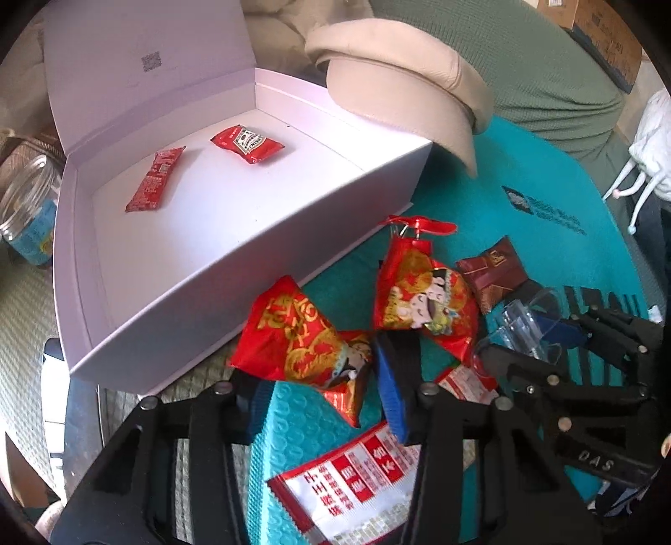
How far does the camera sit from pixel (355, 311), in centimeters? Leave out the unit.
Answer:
14.1
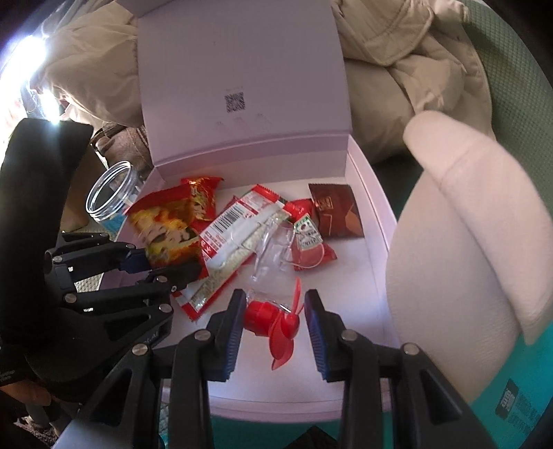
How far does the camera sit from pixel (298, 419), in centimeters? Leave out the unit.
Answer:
7.1
